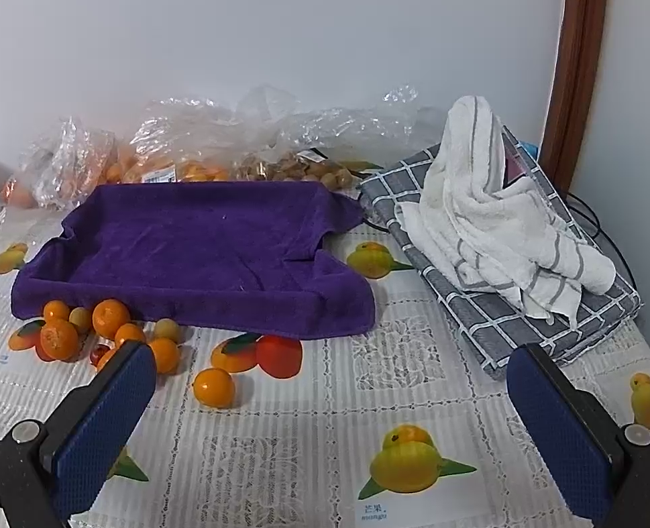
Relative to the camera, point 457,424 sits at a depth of 30.7 centimetres.
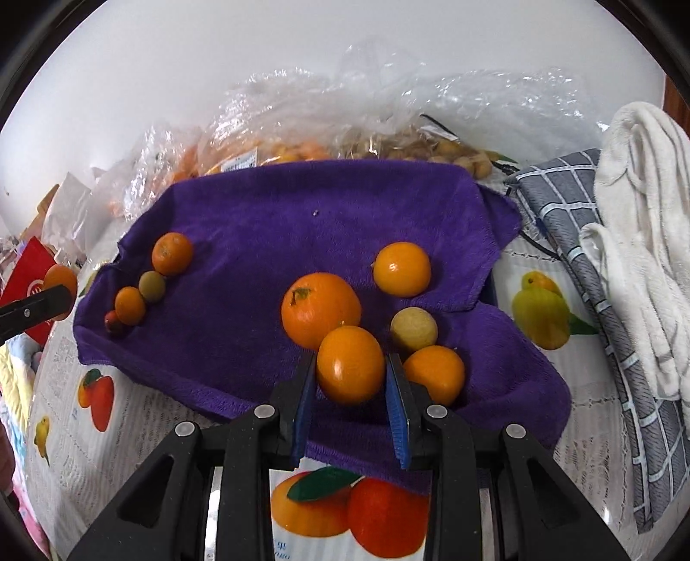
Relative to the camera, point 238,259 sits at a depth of 20.2 centimetres.
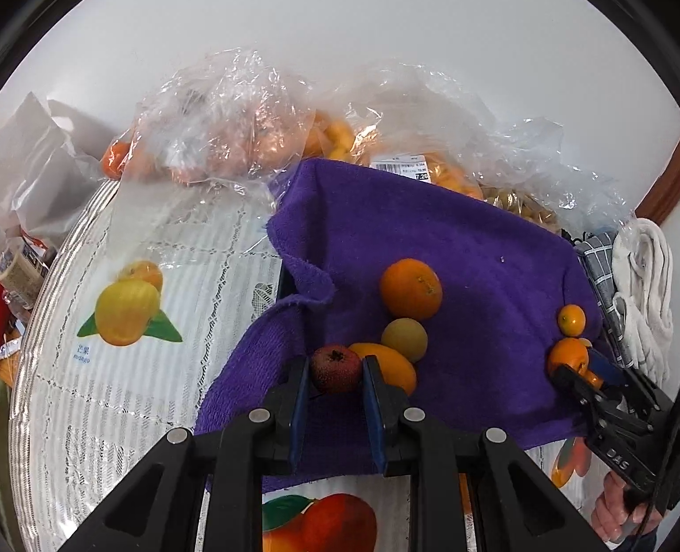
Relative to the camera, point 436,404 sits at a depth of 14.7 centimetres.
